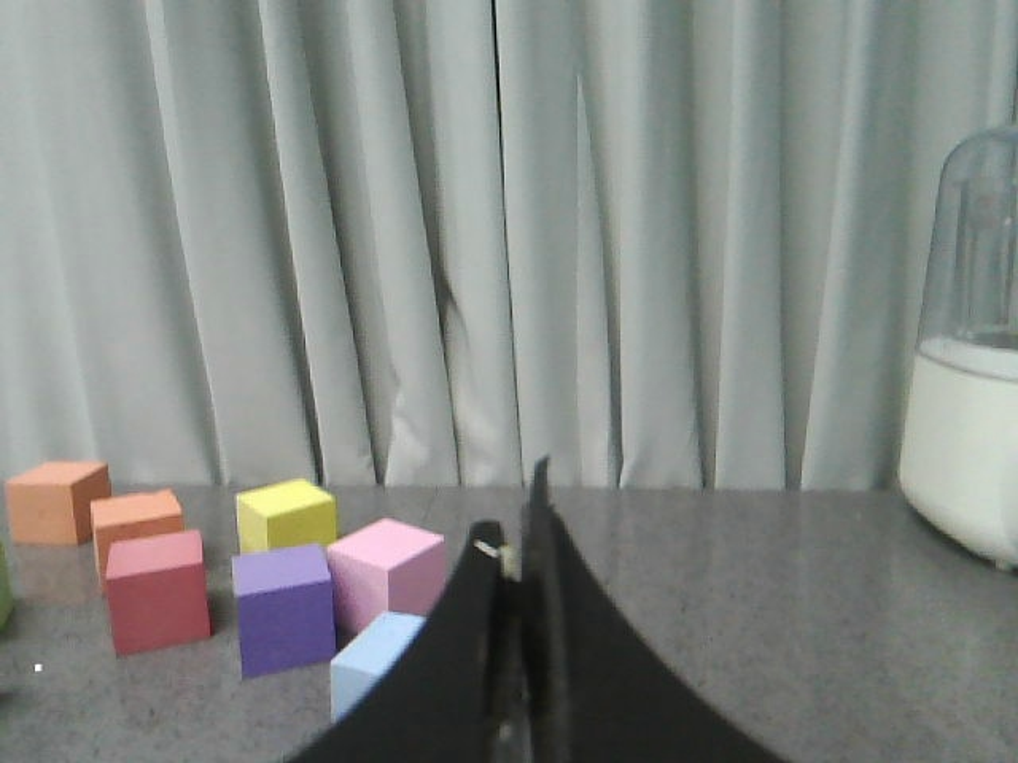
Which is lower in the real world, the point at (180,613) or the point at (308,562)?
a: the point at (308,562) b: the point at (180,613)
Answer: b
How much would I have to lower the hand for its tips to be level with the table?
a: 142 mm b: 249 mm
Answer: b
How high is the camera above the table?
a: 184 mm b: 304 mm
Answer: b
